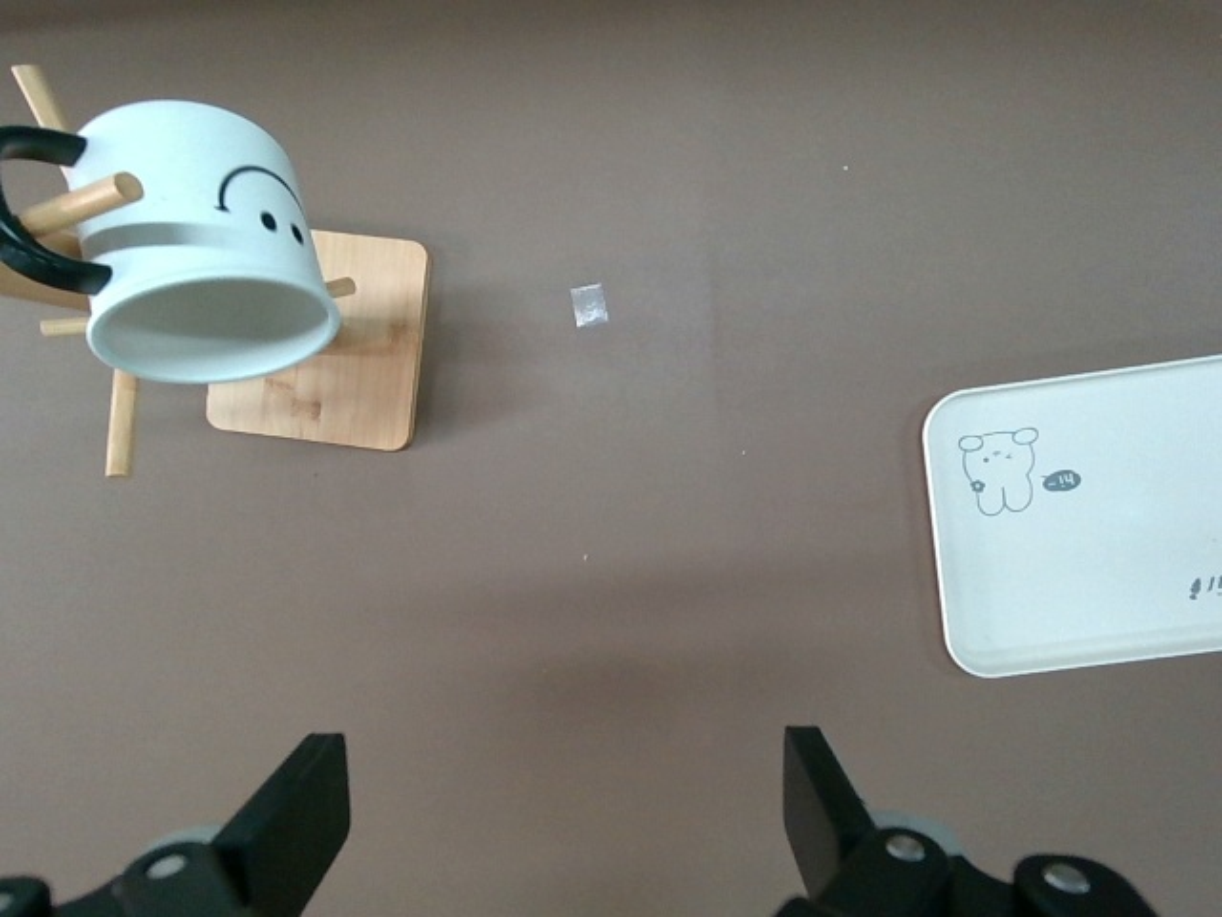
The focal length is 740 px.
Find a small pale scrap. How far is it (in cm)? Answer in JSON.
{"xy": [590, 306], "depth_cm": 55.7}
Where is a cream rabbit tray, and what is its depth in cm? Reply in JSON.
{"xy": [1129, 575], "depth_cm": 55.2}
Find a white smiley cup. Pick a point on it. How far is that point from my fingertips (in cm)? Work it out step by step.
Where the fingertips would meet: at (570, 746), depth: about 16.4 cm
White smiley cup: at (199, 251), depth: about 27.0 cm
Ahead = object depth - fingertip depth = 27.0 - 16.4 = 10.6 cm
Right of the fingertips: about -14.3 cm
Down from the fingertips: about -14.1 cm
Distance = sqrt(ahead^2 + right^2 + down^2) = sqrt(10.6^2 + (-14.3)^2 + (-14.1)^2) = 22.7 cm
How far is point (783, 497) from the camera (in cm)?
55.9
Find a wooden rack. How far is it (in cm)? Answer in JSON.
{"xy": [346, 373], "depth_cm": 55.8}
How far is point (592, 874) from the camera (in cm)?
58.1
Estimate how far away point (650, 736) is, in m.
0.574
